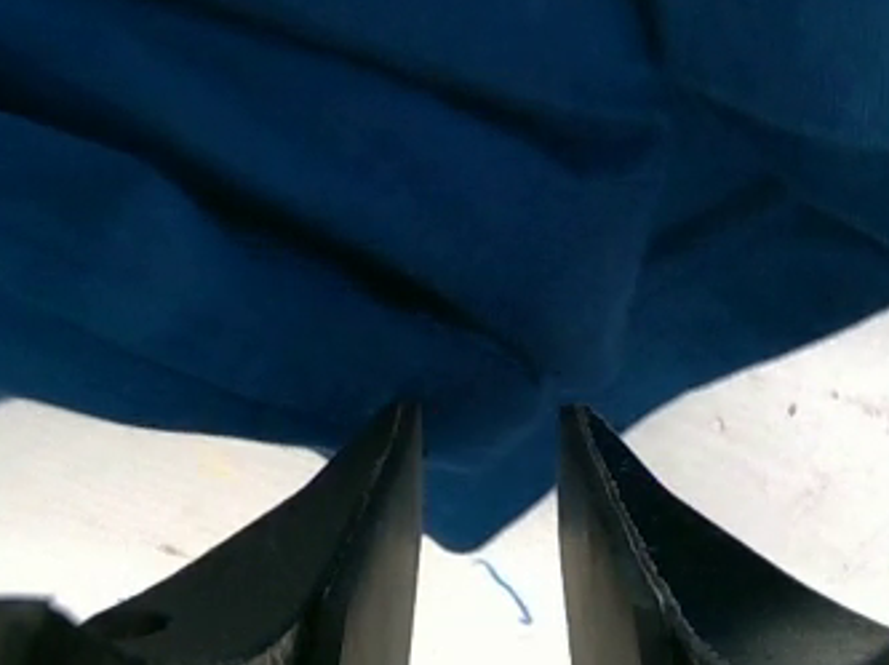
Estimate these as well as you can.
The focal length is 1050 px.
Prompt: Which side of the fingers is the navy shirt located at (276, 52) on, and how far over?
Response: From here, 28 millimeters left.

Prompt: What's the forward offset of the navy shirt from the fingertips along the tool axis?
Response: Roughly 33 millimeters ahead of the tips.

